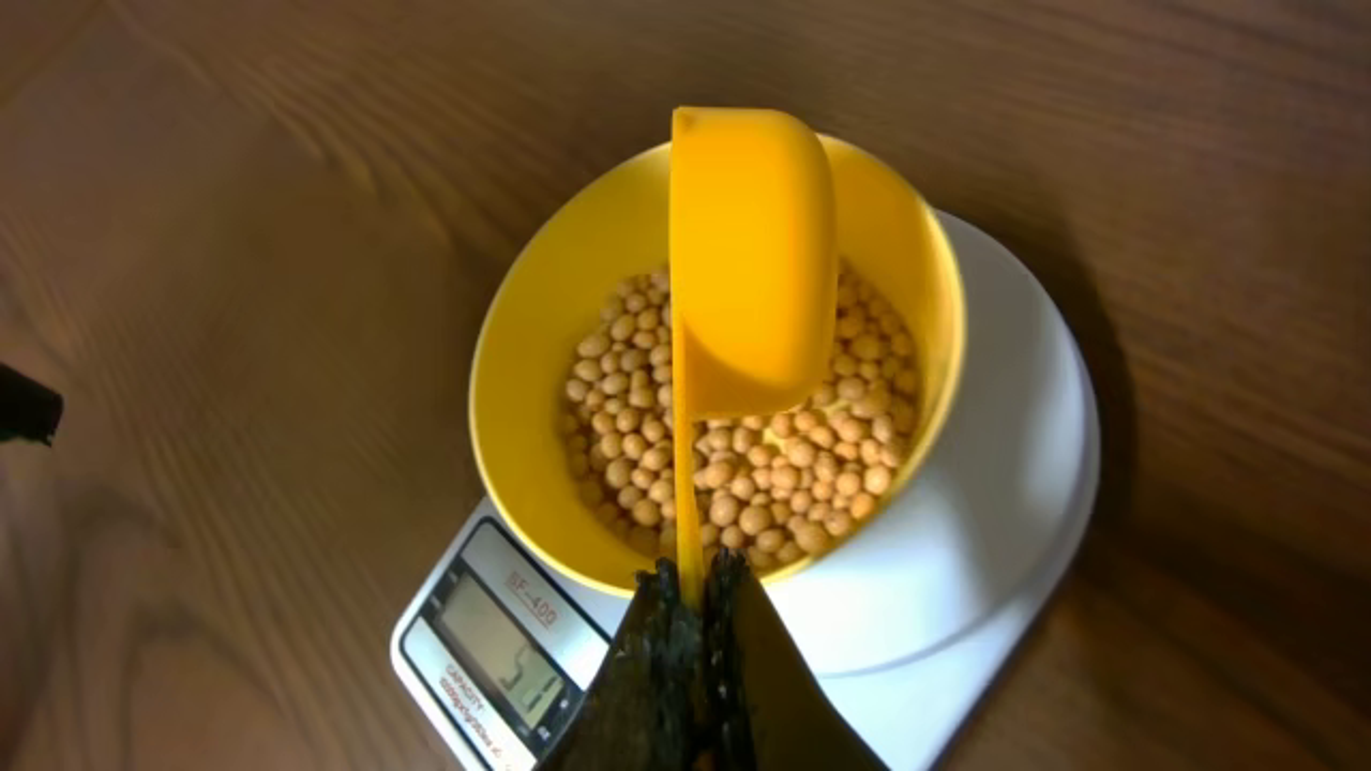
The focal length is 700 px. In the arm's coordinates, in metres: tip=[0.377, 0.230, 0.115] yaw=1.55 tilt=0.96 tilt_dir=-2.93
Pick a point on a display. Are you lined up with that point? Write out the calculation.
Display: pixel (487, 635)
Where the gripper would land if lowered straight down: (811, 701)
Error right in the picture ~ -0.099 m
Error up in the picture ~ 0.019 m
Picture right, in the arm's axes = (cos(yaw), sin(yaw)) = (cos(1.55), sin(1.55)) = (0.021, 1.000)
Picture up, in the arm's axes = (-sin(yaw), cos(yaw)) = (-1.000, 0.021)
Move = error right * picture right + error up * picture up = -0.099 * (0.021, 1.000) + 0.019 * (-1.000, 0.021) = (-0.021, -0.099) m
Target = tip + move = (0.377, 0.230) + (-0.021, -0.099) = (0.356, 0.131) m
Distance to move = sqrt((-0.021)**2 + (-0.099)**2) = 0.101 m
Lined up (within 0.02 m)? 0.101 >= 0.02, so no
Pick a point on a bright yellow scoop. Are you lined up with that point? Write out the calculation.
Bright yellow scoop: pixel (755, 247)
Where the gripper would land if lowered straight down: (811, 701)
Error right in the picture ~ 0.014 m (measured in the arm's xy plane; from this camera angle, the point appears left of the landing spot)
Error up in the picture ~ 0.061 m
Picture right, in the arm's axes = (cos(yaw), sin(yaw)) = (cos(1.55), sin(1.55)) = (0.021, 1.000)
Picture up, in the arm's axes = (-sin(yaw), cos(yaw)) = (-1.000, 0.021)
Move = error right * picture right + error up * picture up = 0.014 * (0.021, 1.000) + 0.061 * (-1.000, 0.021) = (-0.061, 0.015) m
Target = tip + move = (0.377, 0.230) + (-0.061, 0.015) = (0.316, 0.245) m
Distance to move = sqrt((-0.061)**2 + 0.015**2) = 0.063 m
Lined up (within 0.02 m)? 0.063 >= 0.02, so no
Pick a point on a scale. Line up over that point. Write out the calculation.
Scale: pixel (907, 611)
Where the gripper would land if lowered straight down: (811, 701)
Error right in the picture ~ 0.030 m
Error up in the picture ~ 0.016 m
Picture right, in the arm's axes = (cos(yaw), sin(yaw)) = (cos(1.55), sin(1.55)) = (0.021, 1.000)
Picture up, in the arm's axes = (-sin(yaw), cos(yaw)) = (-1.000, 0.021)
Move = error right * picture right + error up * picture up = 0.030 * (0.021, 1.000) + 0.016 * (-1.000, 0.021) = (-0.015, 0.030) m
Target = tip + move = (0.377, 0.230) + (-0.015, 0.030) = (0.362, 0.260) m
Distance to move = sqrt((-0.015)**2 + 0.030**2) = 0.034 m
Lined up to begin with (within 0.02 m)? 0.034 >= 0.02, so no
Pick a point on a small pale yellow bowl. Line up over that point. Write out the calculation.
Small pale yellow bowl: pixel (596, 245)
Where the gripper would land if lowered straight down: (811, 701)
Error right in the picture ~ -0.041 m
Error up in the picture ~ 0.114 m
Picture right, in the arm's axes = (cos(yaw), sin(yaw)) = (cos(1.55), sin(1.55)) = (0.021, 1.000)
Picture up, in the arm's axes = (-sin(yaw), cos(yaw)) = (-1.000, 0.021)
Move = error right * picture right + error up * picture up = -0.041 * (0.021, 1.000) + 0.114 * (-1.000, 0.021) = (-0.115, -0.039) m
Target = tip + move = (0.377, 0.230) + (-0.115, -0.039) = (0.262, 0.191) m
Distance to move = sqrt((-0.115)**2 + (-0.039)**2) = 0.121 m
Lined up to begin with (within 0.02 m)? 0.121 >= 0.02, so no
